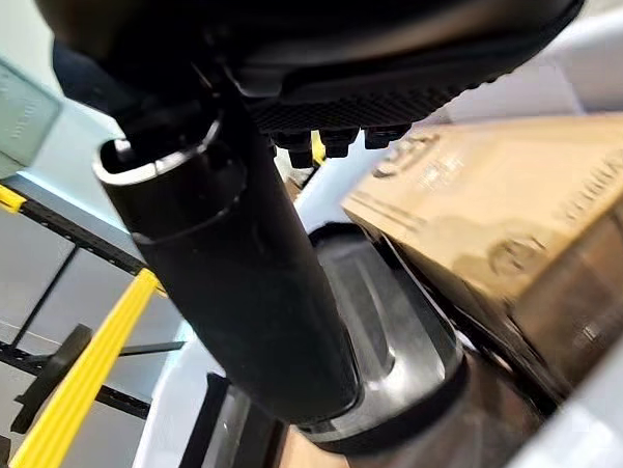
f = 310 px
From the camera's point of view, is pixel (304, 407) or pixel (593, 385) farther away? Answer: pixel (593, 385)
which is nearer, pixel (142, 102) or pixel (300, 328) Answer: pixel (142, 102)
How far from pixel (593, 385) is pixel (359, 46)? Answer: 0.177 m
